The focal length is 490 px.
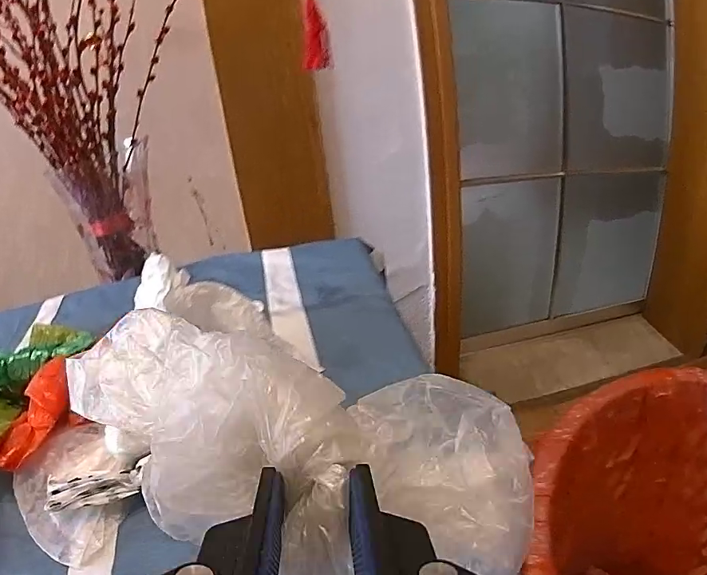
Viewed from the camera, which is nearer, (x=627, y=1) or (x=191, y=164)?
(x=191, y=164)

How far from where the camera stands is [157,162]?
818mm

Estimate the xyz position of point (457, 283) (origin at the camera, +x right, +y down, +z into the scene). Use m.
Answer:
(0.224, -0.011, 1.051)

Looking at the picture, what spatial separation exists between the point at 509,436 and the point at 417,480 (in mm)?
33

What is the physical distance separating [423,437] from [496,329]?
1486 mm

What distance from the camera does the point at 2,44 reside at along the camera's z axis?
15.33 inches

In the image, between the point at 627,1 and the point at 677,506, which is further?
the point at 627,1

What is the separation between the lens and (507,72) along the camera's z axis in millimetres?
1170

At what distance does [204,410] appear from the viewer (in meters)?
0.127

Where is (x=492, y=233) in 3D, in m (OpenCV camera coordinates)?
(0.400, -0.162, 1.381)

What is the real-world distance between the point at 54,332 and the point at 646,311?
1836mm

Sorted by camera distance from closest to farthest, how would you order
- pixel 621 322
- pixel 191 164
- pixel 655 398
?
pixel 655 398 → pixel 191 164 → pixel 621 322

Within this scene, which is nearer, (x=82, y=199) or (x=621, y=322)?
(x=82, y=199)

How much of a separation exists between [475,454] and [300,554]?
57 millimetres

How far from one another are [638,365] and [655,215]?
0.515 metres

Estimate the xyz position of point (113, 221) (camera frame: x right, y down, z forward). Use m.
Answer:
(-0.283, -0.086, 0.538)

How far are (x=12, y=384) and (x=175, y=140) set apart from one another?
0.603 m

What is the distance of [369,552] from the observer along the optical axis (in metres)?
0.081

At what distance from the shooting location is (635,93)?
1.249m

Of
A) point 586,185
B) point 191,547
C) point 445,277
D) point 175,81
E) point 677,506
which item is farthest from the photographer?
point 586,185

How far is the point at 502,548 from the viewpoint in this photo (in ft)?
0.394

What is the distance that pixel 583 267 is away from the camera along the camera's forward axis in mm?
1504

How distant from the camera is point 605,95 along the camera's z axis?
1.240 m
